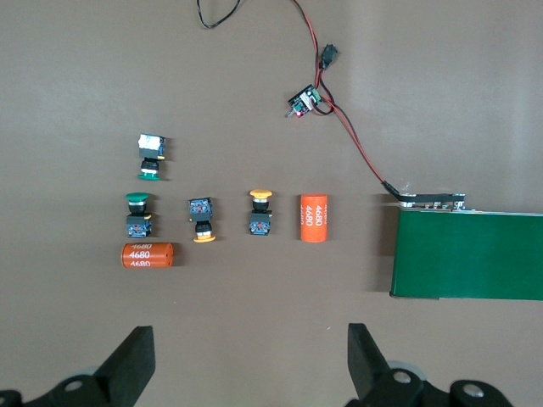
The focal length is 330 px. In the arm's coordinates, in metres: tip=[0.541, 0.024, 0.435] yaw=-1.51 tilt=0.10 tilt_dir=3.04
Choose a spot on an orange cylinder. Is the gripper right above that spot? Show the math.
Orange cylinder: at (314, 203)
Spot straight below the gripper: (272, 196)
Error right in the picture: about 0.073 m
Error up in the picture: about -0.008 m
Picture right, in the arm's axes = (cos(yaw), sin(yaw)) = (cos(-1.51), sin(-1.51)) = (0.061, -0.998)
Picture up, in the arm's axes = (-sin(yaw), cos(yaw)) = (0.998, 0.061)
Move = error right * picture right + error up * picture up = 0.073 * (0.061, -0.998) + (-0.008) * (0.998, 0.061) = (-0.004, -0.073) m
Target = tip + move = (0.541, 0.024) + (-0.004, -0.073) = (0.537, -0.049) m
Distance to move = sqrt((-0.004)^2 + (-0.073)^2) = 0.073 m
Lined up (within 0.02 m)? 0.073 >= 0.02, so no
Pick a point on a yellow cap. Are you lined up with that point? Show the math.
Yellow cap: at (259, 194)
Spot straight below the gripper: (272, 196)
Error right in the picture: about -0.022 m
Error up in the picture: about 0.008 m
Picture right, in the arm's axes = (cos(yaw), sin(yaw)) = (cos(-1.51), sin(-1.51)) = (0.061, -0.998)
Picture up, in the arm's axes = (-sin(yaw), cos(yaw)) = (0.998, 0.061)
Move = error right * picture right + error up * picture up = -0.022 * (0.061, -0.998) + 0.008 * (0.998, 0.061) = (0.007, 0.022) m
Target = tip + move = (0.541, 0.024) + (0.007, 0.022) = (0.548, 0.046) m
Distance to move = sqrt(0.007^2 + 0.022^2) = 0.023 m
Lined up (within 0.02 m)? 0.023 >= 0.02, so no
